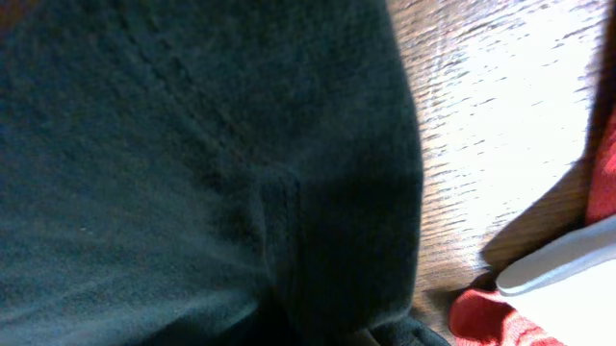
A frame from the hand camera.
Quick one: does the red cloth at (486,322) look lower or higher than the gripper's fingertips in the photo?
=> In the photo, the red cloth at (486,322) appears lower than the gripper's fingertips.
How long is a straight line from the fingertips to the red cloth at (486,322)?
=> Distance is 55 millimetres.
